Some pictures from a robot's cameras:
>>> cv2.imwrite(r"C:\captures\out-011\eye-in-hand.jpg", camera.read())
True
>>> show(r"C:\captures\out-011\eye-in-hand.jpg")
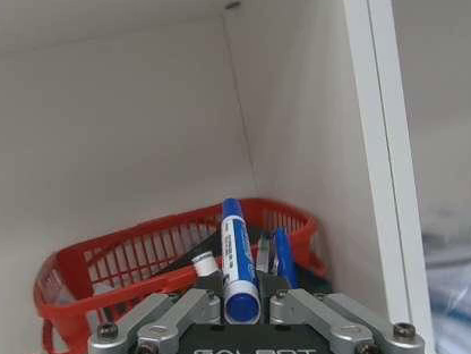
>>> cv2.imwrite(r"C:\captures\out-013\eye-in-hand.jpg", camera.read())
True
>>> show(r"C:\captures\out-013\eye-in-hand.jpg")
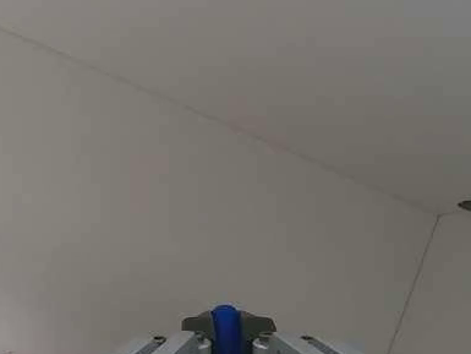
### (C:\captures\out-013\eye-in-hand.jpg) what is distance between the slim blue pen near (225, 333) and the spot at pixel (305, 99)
~13.6 centimeters

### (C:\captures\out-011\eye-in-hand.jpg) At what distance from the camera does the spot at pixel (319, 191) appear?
~39.4 centimeters

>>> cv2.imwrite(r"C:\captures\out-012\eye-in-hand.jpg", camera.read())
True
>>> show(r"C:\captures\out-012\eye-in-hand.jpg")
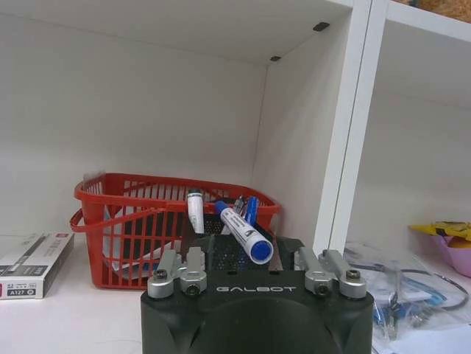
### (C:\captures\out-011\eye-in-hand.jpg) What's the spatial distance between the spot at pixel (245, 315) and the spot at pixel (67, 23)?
~30.2 centimeters

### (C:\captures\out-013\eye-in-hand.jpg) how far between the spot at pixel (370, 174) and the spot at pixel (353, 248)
~5.7 centimeters

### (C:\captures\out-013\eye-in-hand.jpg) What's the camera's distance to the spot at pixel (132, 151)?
~34.9 centimeters

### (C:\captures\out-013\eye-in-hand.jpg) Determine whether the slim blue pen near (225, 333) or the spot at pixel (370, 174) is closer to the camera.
the slim blue pen near (225, 333)

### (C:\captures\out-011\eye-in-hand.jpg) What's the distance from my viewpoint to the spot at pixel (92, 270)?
~47.5 centimeters

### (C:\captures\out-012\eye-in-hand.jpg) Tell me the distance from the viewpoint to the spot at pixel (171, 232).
~32.3 centimeters

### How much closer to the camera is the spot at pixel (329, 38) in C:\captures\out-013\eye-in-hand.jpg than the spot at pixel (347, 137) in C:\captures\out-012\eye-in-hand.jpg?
8.3 centimeters

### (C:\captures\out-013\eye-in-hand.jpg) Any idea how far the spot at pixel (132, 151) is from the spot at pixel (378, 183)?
~17.8 centimeters

